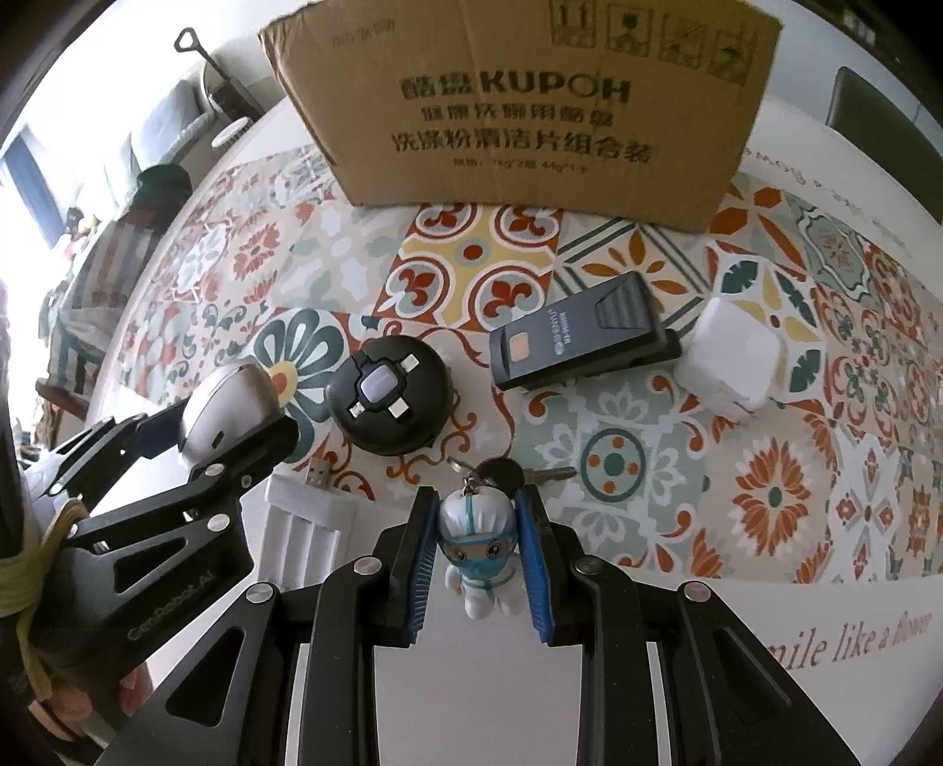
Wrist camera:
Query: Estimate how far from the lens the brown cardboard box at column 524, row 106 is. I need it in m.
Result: 0.120 m.
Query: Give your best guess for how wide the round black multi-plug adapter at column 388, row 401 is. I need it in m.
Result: 0.052 m.
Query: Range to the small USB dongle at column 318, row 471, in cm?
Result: 16.6 cm.
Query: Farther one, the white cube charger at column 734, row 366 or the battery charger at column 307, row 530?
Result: The battery charger.
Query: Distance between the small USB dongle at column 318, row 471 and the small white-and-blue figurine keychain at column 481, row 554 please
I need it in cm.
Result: 10.5 cm.
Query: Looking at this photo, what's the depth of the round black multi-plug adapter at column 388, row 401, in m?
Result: 0.144 m.
